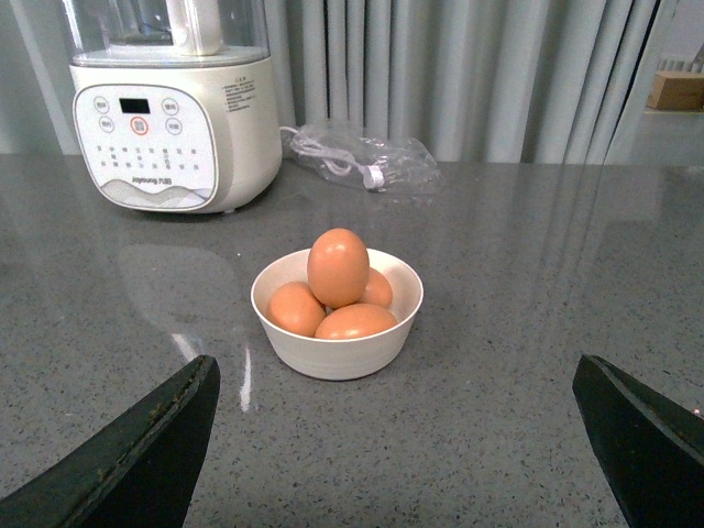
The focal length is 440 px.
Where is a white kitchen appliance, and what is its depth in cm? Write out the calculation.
Location: (174, 101)
Edge pixels: (74, 112), (274, 93)
Size in the image = √((274 − 74)² + (112 − 93)²) = 201 px
Real size ≈ 21.0 cm
Depth = focal length × real size / size in the image = 440 × 21.0 / 201 = 46.0 cm
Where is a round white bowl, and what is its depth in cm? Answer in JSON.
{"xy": [316, 358], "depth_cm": 27.3}
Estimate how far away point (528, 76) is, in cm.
64.4
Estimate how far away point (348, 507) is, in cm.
21.9
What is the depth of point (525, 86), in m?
0.65
